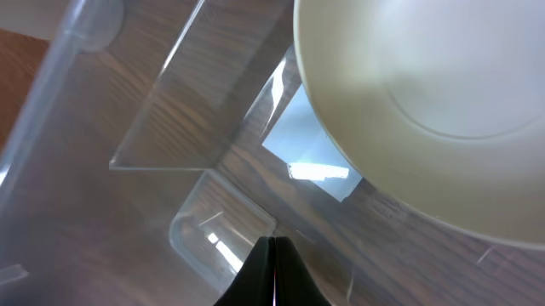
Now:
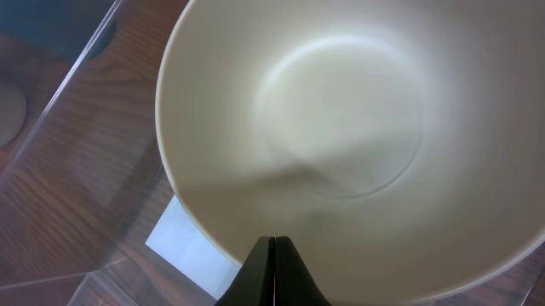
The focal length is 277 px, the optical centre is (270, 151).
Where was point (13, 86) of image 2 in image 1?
out of view
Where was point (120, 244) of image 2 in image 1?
[232, 146]
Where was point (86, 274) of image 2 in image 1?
[203, 170]
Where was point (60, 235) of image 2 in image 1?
[170, 134]
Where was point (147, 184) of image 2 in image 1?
[260, 86]
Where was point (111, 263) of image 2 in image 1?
[225, 164]
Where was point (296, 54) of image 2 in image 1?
out of view
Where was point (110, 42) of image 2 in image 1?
out of view
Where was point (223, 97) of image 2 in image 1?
out of view
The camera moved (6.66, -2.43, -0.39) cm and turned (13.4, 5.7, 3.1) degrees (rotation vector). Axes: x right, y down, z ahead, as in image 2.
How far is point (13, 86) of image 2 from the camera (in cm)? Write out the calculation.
In image 1: out of view, so can't triangulate
Depth by eye ≈ 26.6 cm
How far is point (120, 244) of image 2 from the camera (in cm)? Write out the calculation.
In image 1: (232, 146)
Lens distortion: small
Without the rotation = (232, 146) rotated by (-13.4, -5.7, -3.1) degrees = (204, 215)
Disparity in x = 204 - 120 = 84 px
Pixels from centre = 204 - 270 = -66 px
Depth = (focal length × move right - pixels from centre × move ahead) / disparity = (277 × 6.66 - (-66) × (-0.39)) / 84 = (1844.82 - 25.74) / 84 = 1819.08 / 84 = 21.7 cm
